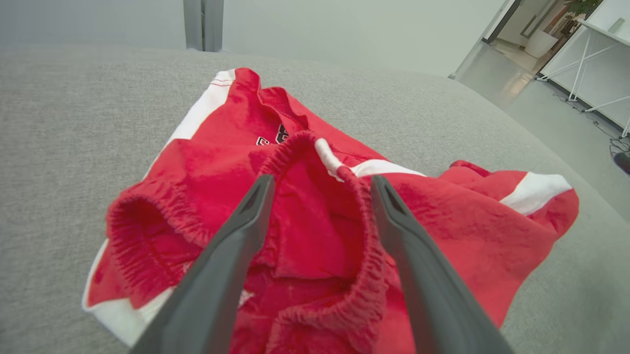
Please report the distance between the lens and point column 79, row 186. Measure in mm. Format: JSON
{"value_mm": 129}

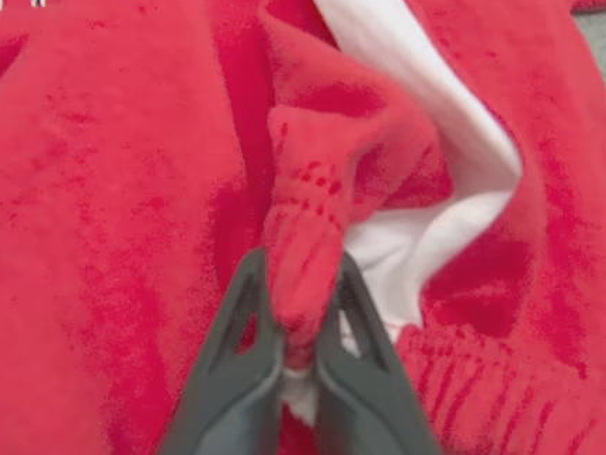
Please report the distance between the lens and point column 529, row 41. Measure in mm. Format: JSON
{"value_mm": 145}

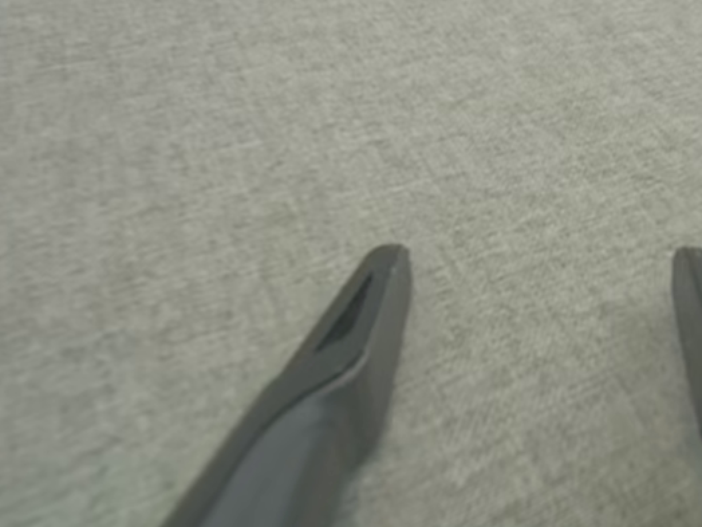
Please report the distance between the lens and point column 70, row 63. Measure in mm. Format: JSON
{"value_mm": 147}

